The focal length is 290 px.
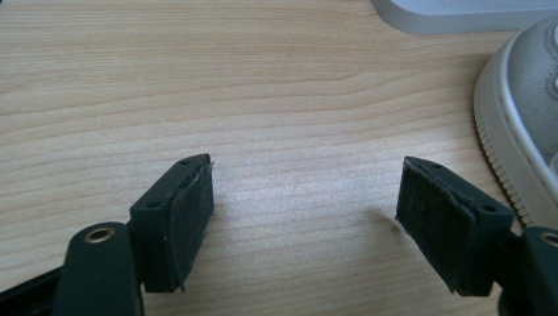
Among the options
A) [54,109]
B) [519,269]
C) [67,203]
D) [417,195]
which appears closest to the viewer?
[519,269]

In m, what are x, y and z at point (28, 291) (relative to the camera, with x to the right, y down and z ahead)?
(-0.051, 0.027, 0.058)

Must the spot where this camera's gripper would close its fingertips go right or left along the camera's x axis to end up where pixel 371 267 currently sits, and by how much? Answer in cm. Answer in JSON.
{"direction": "right", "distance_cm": 2.3}

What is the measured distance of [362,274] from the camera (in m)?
0.099

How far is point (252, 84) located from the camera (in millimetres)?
139

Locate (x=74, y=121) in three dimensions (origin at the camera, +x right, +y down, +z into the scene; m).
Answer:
(-0.089, -0.016, 0.123)

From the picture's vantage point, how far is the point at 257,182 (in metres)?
0.114

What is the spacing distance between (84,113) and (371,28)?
15.6cm

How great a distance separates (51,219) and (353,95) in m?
0.134

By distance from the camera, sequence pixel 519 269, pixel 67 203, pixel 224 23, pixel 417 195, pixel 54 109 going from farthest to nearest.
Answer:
1. pixel 224 23
2. pixel 54 109
3. pixel 67 203
4. pixel 417 195
5. pixel 519 269

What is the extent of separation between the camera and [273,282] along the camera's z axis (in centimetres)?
9.6

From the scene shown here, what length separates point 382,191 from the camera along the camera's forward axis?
115 millimetres

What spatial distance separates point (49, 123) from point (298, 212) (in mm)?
113

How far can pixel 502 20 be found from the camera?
0.547 feet

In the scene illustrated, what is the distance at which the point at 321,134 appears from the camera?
127 millimetres

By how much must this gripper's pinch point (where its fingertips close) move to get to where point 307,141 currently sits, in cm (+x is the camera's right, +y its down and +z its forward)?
(0.3, -1.5, 1.1)

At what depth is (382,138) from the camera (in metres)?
0.127

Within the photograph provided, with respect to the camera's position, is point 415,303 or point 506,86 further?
point 506,86

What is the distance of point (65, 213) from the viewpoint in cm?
10.3

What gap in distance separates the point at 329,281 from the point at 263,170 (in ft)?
0.157

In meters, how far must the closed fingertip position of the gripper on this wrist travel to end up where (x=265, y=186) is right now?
0.016

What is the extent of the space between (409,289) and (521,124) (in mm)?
76

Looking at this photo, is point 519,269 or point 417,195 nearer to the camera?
point 519,269

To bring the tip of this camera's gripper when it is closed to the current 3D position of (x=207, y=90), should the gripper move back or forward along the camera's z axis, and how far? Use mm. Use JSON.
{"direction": "forward", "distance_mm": 22}

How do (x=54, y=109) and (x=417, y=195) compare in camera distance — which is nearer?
(x=417, y=195)

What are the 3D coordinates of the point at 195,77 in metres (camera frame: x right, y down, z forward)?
(-0.041, -0.040, 0.140)

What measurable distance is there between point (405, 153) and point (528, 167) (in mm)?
42
